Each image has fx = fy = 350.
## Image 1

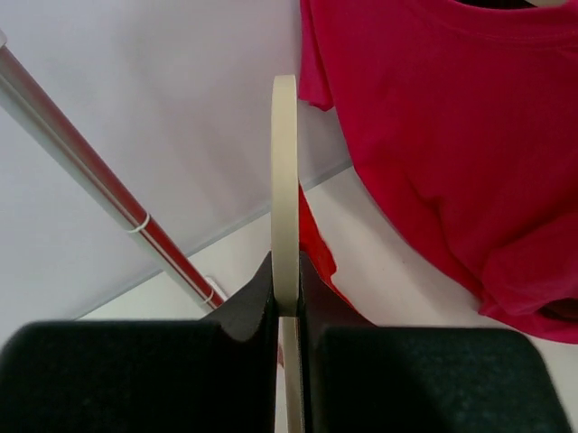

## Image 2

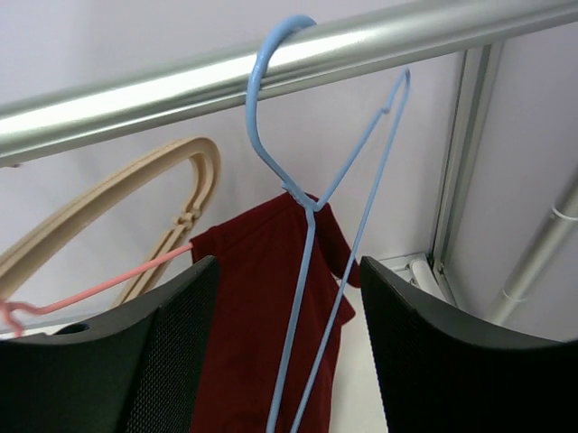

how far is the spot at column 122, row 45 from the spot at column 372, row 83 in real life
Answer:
~10.2 inches.
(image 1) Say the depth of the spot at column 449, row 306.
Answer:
~20.7 inches.
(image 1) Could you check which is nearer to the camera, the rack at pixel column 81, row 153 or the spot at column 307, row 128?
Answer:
The rack at pixel column 81, row 153.
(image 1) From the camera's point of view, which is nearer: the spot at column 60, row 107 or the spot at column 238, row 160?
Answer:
The spot at column 60, row 107.
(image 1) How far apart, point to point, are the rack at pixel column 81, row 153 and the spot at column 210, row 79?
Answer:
~12.9 inches.
